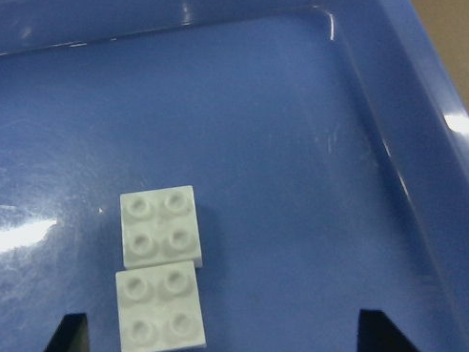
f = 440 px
Operator: how far is the blue tray located at (269, 76) off the gripper line vertically in the hand cam
Measure in cm.
Robot: Up by 9.7 cm.
Operator: Is the blue tray located at (269, 76) on the left or right of the gripper as seen in the photo?
Robot: Right.
Operator: Along the gripper's pointing direction, how far is the fingertip plane from the blue tray located at (269, 76)? Measure in cm.
Robot: Approximately 8.9 cm.
